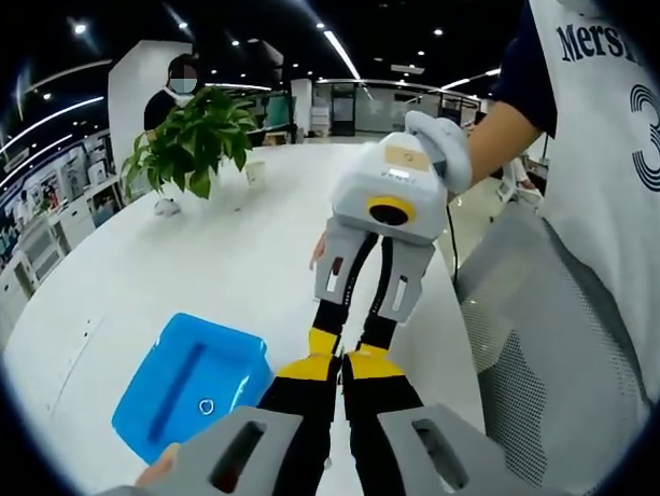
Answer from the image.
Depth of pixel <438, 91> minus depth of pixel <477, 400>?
175.6 inches.
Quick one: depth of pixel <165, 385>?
6.6 inches.
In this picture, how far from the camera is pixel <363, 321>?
10.9 inches.
